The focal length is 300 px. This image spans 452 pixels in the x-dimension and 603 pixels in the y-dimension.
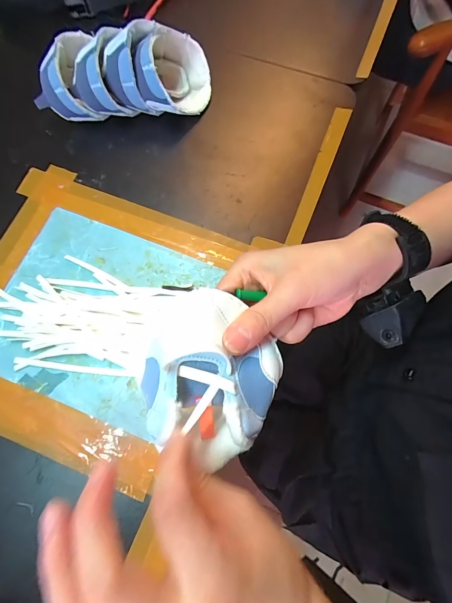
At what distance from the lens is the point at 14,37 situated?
511mm

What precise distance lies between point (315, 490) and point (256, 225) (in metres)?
0.384

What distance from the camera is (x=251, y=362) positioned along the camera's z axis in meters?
0.190

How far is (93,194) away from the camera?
39.8cm

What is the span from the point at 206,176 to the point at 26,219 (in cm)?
24.0

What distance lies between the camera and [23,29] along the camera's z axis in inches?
19.92

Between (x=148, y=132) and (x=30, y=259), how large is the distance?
0.232 metres

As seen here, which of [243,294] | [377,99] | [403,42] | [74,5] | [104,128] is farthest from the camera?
[377,99]

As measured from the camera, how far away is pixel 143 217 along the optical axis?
0.386 metres

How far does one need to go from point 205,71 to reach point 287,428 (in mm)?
537

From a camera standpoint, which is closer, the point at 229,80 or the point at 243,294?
the point at 243,294

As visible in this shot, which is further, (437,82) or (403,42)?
(437,82)

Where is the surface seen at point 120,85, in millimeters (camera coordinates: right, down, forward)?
(-131, -269, 379)

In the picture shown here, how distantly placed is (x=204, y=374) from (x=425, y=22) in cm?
109.5

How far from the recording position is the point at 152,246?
14.71 inches

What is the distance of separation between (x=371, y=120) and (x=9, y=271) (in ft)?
5.144

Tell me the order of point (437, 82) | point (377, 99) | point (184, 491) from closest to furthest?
point (184, 491) < point (437, 82) < point (377, 99)

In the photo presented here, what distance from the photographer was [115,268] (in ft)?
1.200

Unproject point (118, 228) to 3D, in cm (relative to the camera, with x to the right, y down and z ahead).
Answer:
(-13.4, -9.1, 37.9)

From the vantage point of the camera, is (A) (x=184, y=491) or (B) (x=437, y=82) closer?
(A) (x=184, y=491)

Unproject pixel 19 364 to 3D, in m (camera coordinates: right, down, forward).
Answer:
(-0.226, 0.070, 0.334)

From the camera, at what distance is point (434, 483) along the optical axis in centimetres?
19.8

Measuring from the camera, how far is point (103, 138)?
0.423m
